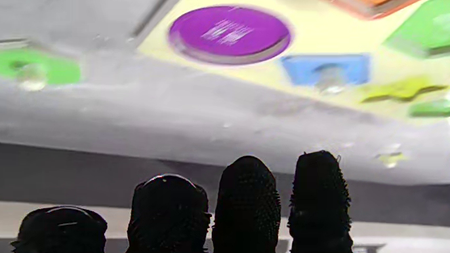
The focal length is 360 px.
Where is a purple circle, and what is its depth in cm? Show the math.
Location: (220, 34)
Edges: (169, 35), (290, 35)
Span in pixels = 290 − 169 = 121 px
Real span ≈ 4.7 cm
Depth = focal length × real span ÷ span in pixels = 360 × 4.7 ÷ 121 = 14.0 cm
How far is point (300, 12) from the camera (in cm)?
12.3
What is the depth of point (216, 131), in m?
0.329
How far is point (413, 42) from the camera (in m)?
0.146
